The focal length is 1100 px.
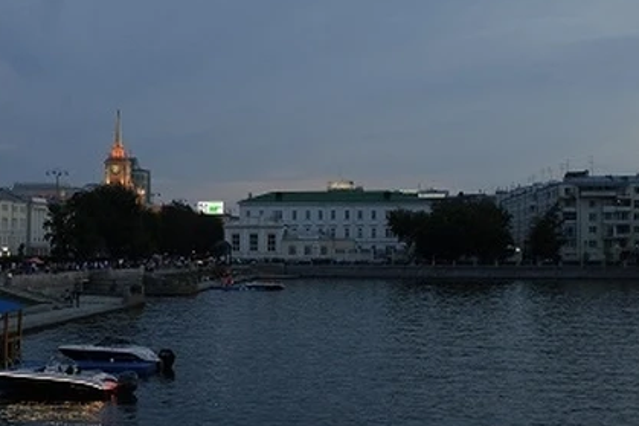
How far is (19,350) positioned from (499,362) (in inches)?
964

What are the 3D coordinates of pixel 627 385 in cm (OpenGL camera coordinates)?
(1316, -746, -4983)

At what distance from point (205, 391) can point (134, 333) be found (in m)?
32.2

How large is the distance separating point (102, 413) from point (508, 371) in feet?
73.2

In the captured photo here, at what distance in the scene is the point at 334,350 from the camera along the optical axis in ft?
210

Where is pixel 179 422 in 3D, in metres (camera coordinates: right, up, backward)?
(-4.85, -7.21, -37.61)

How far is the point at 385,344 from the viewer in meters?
68.3

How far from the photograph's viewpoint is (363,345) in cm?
6707

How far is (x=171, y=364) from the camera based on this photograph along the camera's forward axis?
52.1m

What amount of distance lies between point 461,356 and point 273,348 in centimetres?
1111

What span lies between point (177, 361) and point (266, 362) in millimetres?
5098

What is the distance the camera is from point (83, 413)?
129ft

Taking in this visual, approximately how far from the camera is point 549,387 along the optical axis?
160 ft

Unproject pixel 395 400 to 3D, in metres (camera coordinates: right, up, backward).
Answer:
(2.85, -7.22, -43.07)

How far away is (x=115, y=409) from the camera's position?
132 ft

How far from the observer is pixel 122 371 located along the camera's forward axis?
49847mm

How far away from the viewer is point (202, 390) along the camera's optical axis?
4664 centimetres

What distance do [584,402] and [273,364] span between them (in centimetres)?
1750

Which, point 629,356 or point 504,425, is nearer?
point 504,425
